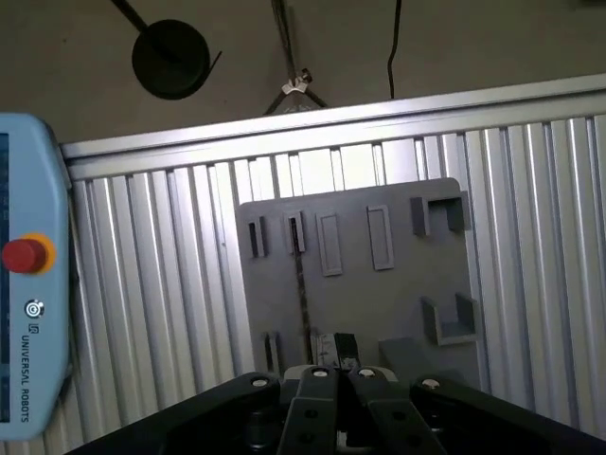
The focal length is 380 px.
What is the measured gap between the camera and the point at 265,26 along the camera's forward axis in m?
1.131

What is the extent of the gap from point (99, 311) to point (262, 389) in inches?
12.48

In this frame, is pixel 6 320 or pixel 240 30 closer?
pixel 6 320

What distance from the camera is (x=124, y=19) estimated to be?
114.5cm

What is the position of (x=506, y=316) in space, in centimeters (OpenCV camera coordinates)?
(19.2, 8.0, 35.3)

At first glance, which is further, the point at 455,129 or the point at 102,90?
the point at 102,90

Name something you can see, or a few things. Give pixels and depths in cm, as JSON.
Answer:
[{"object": "pale blue teach pendant", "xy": [27, 284], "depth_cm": 32.8}, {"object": "grey moulded tray", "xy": [380, 294], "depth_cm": 34.7}]

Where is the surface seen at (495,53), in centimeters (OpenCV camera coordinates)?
(58.0, -53.7, 111.7)

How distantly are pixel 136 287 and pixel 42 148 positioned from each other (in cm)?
14.8

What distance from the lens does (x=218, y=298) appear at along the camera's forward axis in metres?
0.358

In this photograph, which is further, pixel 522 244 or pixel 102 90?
pixel 102 90

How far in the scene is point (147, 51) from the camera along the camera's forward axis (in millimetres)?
1115

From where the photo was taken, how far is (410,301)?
13.64 inches

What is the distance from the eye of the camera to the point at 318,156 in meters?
0.351

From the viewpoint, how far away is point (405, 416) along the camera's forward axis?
88 mm

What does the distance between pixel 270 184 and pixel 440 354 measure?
0.226 metres

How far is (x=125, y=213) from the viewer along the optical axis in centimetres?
35.7

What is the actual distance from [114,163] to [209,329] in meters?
0.183
